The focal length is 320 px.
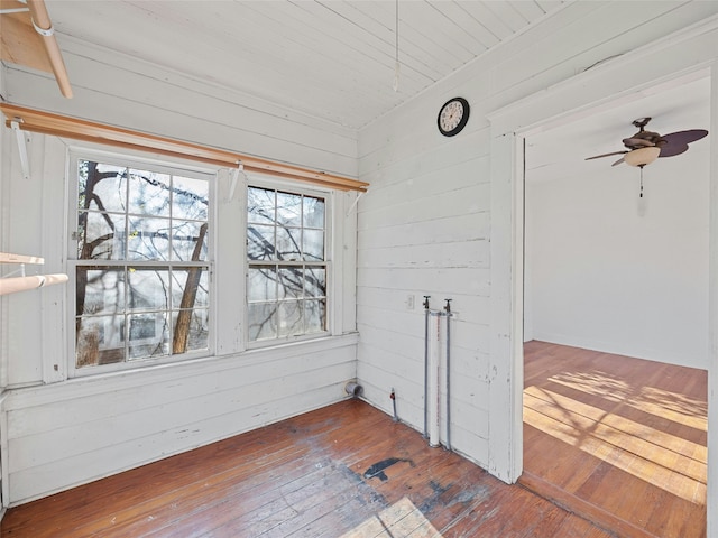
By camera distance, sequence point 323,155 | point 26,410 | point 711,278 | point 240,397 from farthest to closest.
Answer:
point 323,155, point 240,397, point 26,410, point 711,278

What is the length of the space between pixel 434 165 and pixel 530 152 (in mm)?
2422

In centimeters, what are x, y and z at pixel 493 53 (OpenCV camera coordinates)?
(86, -138, 205)

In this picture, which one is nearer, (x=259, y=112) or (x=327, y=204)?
(x=259, y=112)

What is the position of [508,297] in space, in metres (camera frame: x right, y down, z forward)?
(0.91, 0.17, 1.96)

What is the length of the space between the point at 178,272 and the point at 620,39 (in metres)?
2.93

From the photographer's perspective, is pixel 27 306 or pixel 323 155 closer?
pixel 27 306

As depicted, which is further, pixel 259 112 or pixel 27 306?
pixel 259 112

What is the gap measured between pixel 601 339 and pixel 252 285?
17.6 feet

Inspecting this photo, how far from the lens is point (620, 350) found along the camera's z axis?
485 cm

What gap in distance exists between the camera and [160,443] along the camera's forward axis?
2207mm

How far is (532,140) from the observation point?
3660mm

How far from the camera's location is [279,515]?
174 cm

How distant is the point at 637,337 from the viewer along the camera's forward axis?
4711 millimetres

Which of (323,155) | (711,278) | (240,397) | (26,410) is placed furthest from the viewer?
(323,155)

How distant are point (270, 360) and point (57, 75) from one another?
213cm

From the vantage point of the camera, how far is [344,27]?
73.4 inches

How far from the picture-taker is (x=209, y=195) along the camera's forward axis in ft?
8.04

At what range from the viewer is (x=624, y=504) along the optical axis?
5.92 feet

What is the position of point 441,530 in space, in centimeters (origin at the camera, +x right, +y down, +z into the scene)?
(42, 133, 163)

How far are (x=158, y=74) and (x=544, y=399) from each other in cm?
430

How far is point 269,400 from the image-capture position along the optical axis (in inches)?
106

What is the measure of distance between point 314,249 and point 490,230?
1.60m
